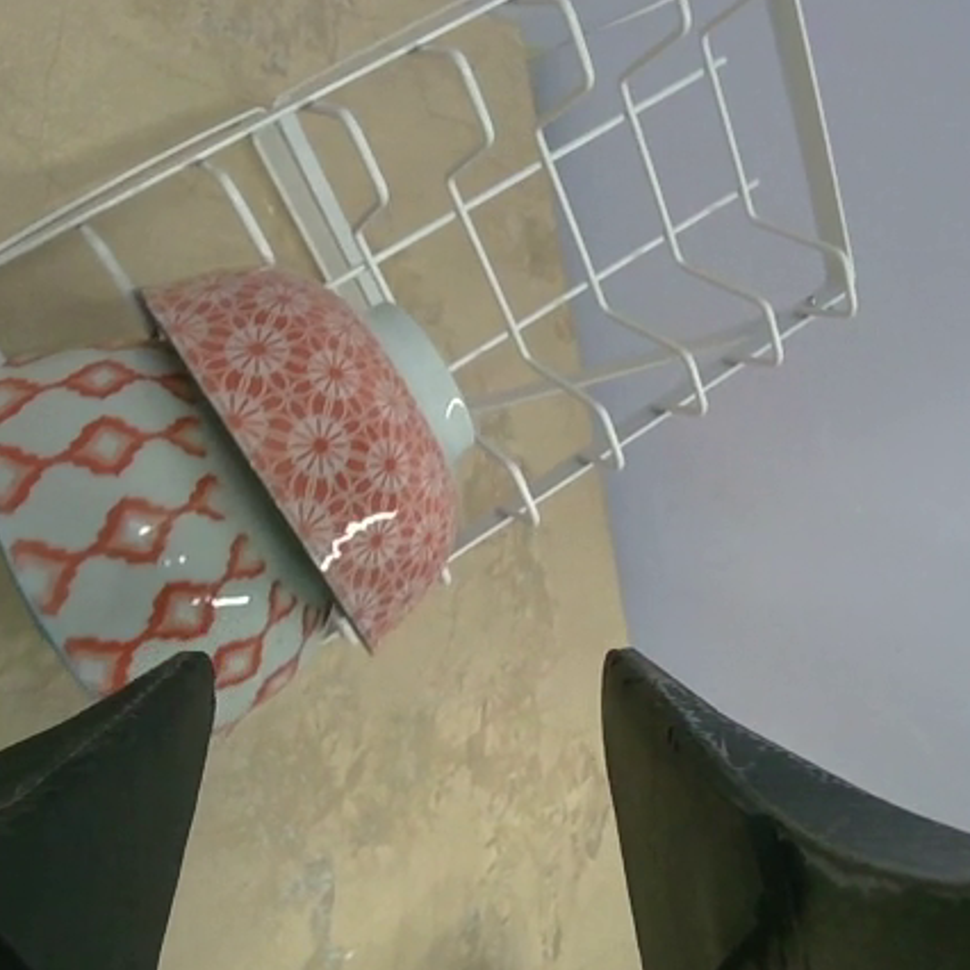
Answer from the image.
Looking at the image, the dish rack located at (349, 265) is positioned relative to the red-lattice white bowl located at (324, 417) in this vertical direction: up.
Horizontal side of the red-lattice white bowl located at (324, 417) where the fingertips appear: right
From the camera's view, the dish rack located at (349, 265) is located, with respect to the hand, on the left.
toward the red-lattice white bowl located at (324, 417), the camera-relative depth direction for the dish rack located at (349, 265): closer
